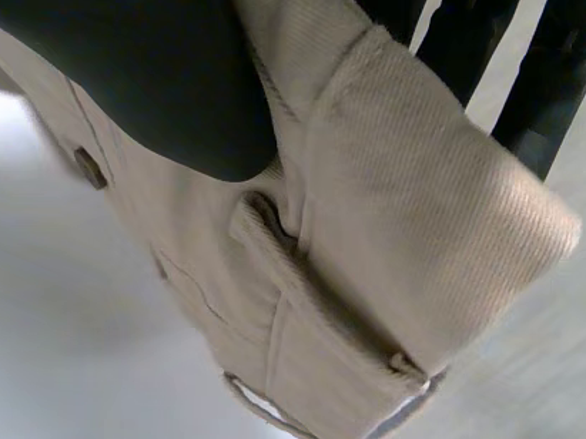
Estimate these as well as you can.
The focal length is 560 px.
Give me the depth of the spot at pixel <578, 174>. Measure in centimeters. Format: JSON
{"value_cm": 51.1}
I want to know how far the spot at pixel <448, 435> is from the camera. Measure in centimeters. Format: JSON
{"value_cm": 53.9}
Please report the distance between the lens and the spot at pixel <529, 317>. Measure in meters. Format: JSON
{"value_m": 0.519}
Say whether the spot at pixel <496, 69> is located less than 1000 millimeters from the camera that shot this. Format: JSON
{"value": true}
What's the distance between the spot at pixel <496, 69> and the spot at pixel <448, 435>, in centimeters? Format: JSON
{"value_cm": 36.1}
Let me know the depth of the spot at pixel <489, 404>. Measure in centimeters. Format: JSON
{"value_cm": 52.8}
